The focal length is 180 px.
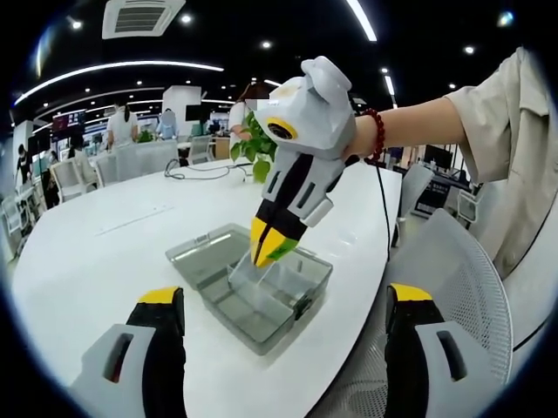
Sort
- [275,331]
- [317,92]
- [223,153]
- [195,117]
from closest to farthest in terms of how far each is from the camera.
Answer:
[317,92] → [275,331] → [195,117] → [223,153]

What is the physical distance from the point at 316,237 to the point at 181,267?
11.72 inches

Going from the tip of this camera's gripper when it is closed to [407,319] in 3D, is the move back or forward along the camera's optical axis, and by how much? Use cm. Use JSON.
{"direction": "back", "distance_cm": 5.3}

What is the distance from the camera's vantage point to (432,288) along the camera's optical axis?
171mm

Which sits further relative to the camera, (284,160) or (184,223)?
(184,223)

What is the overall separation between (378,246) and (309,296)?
266 mm

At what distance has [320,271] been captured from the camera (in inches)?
10.61

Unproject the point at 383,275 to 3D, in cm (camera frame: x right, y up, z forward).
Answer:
(19.9, -13.5, 31.2)

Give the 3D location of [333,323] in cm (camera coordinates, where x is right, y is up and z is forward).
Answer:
(6.9, -16.0, 21.2)

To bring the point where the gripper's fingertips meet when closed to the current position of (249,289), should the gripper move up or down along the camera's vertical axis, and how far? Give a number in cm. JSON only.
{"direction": "down", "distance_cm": 4.6}

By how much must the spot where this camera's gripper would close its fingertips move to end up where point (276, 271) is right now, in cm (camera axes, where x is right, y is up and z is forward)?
(-1.4, -3.5, 14.6)

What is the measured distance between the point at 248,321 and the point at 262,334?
2.8 cm

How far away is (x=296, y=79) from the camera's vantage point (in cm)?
12.7

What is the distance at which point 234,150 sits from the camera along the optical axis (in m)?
0.69

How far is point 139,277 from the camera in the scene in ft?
0.78

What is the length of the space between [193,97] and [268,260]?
6310 millimetres

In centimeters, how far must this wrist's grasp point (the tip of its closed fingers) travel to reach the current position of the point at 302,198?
8.8

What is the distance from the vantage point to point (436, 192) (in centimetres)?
214.5

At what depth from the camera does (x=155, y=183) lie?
28.73 inches

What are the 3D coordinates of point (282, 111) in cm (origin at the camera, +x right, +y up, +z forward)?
(-0.1, 7.1, 12.3)

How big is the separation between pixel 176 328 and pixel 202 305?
195 mm

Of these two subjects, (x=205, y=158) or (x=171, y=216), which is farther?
(x=205, y=158)

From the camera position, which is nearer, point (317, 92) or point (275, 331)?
point (317, 92)

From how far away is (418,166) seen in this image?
4.161ft

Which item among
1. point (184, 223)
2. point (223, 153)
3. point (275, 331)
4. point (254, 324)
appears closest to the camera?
point (275, 331)

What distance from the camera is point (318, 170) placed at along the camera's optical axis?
0.17 m

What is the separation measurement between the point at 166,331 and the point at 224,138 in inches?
192.92
